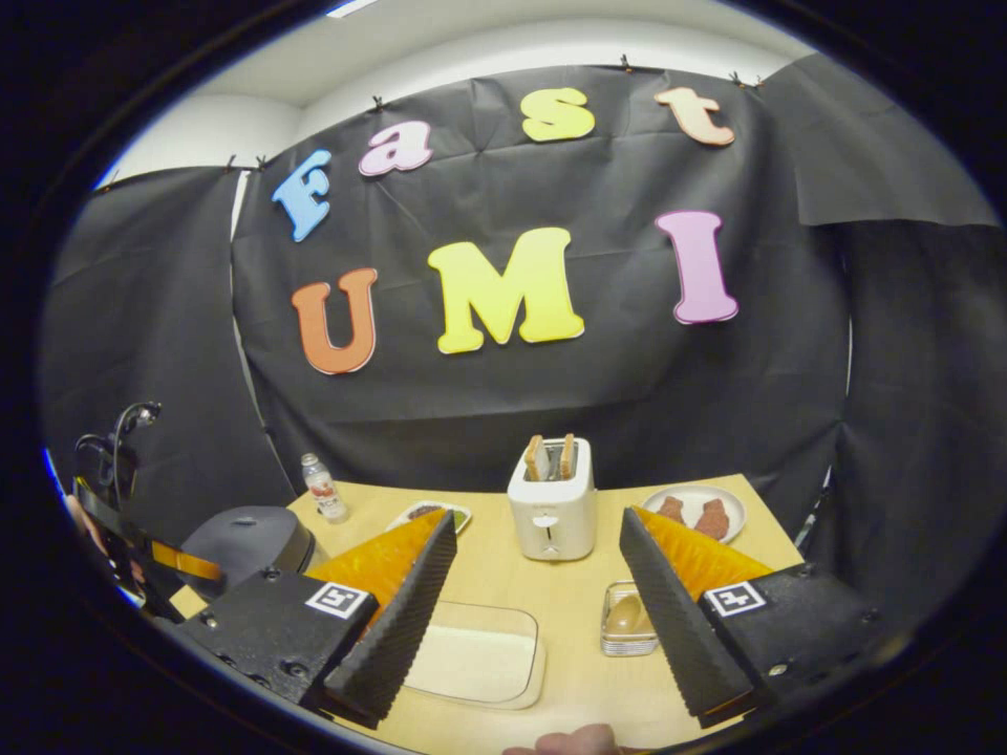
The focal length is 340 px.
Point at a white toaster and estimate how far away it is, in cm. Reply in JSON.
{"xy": [554, 510], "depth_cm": 45.4}
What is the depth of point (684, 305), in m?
0.719
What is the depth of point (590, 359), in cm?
77.3
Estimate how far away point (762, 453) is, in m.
0.752
